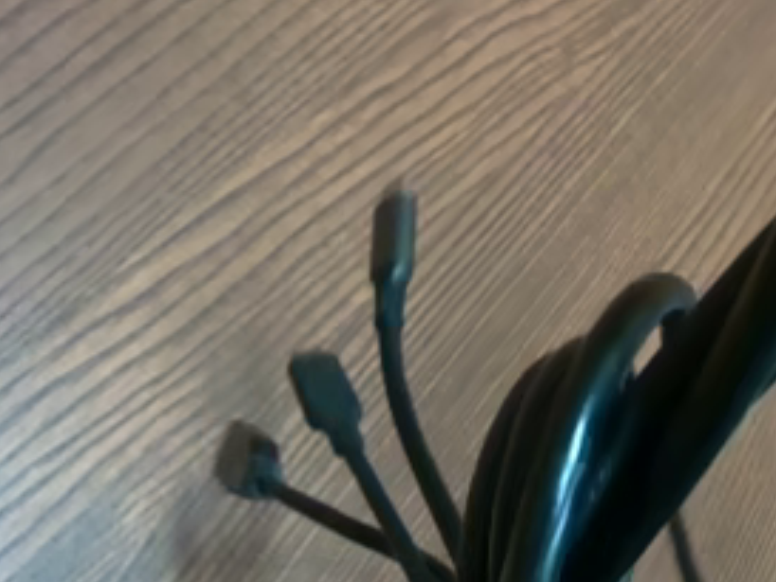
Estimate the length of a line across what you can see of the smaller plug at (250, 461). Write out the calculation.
Real span ~ 2.8 cm
Edges: (250, 424), (250, 498)
Span in pixels = 498 - 424 = 74 px
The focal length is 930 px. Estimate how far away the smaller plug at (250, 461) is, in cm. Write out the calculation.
Distance from the camera = focal length * real span / span in pixels = 930 * 2.8 / 74 = 35.2 cm
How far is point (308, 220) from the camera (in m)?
0.38
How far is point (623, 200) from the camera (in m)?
0.49
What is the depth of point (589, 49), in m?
0.50
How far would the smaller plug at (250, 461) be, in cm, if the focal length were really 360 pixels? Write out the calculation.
Distance from the camera = focal length * real span / span in pixels = 360 * 2.8 / 74 = 13.6 cm
